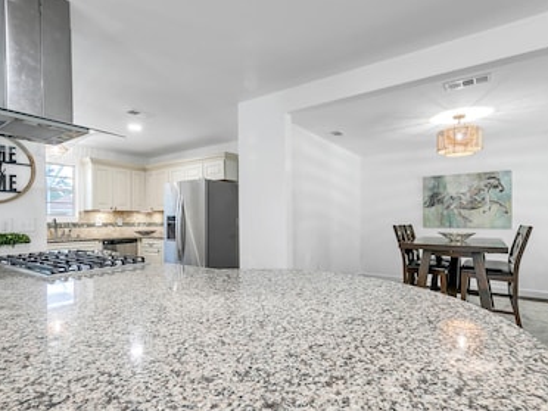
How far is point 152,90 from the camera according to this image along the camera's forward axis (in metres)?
3.31

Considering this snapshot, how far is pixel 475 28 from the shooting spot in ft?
8.16

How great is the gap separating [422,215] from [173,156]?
4103mm

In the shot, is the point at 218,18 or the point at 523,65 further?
the point at 523,65

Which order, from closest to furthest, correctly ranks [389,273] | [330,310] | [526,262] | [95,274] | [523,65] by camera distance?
[330,310], [95,274], [523,65], [526,262], [389,273]

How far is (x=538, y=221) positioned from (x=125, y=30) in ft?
17.8

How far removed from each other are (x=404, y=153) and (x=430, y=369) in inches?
232

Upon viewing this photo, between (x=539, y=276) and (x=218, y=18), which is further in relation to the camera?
(x=539, y=276)

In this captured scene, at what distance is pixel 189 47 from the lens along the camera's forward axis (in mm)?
2602

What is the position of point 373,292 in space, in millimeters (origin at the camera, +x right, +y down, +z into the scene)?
(303, 276, 1128)

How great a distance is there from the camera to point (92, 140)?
4.92 metres

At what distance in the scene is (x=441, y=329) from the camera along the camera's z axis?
0.75 m

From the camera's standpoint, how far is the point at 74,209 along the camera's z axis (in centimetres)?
522

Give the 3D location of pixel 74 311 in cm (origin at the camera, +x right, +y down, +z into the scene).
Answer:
(-51, 27, 87)

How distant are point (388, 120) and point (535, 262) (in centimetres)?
290

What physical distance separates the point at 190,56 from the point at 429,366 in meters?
2.68

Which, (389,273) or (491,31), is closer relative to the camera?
(491,31)

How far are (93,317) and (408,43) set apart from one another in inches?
104

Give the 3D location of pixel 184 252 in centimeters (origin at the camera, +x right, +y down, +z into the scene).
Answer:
(-113, 61, 443)

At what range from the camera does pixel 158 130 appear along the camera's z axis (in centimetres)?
458

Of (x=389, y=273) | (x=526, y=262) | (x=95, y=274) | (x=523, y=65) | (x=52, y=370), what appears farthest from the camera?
(x=389, y=273)

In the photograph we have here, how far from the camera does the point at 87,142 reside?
16.5 feet

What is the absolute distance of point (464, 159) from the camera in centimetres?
558
